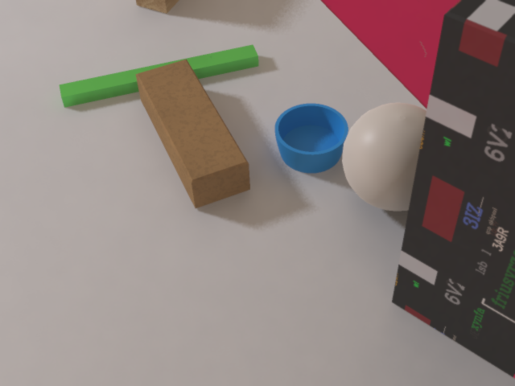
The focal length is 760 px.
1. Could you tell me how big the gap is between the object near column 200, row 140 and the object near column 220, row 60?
0.4 centimeters
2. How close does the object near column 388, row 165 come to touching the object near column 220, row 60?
8.0 centimeters
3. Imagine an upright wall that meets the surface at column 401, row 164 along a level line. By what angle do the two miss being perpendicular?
50 deg
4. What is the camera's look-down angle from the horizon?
49 deg
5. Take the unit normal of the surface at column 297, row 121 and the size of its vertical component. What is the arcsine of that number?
10 deg
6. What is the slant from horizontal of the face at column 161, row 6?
90 deg
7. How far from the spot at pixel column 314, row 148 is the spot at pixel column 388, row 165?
5.6 centimeters
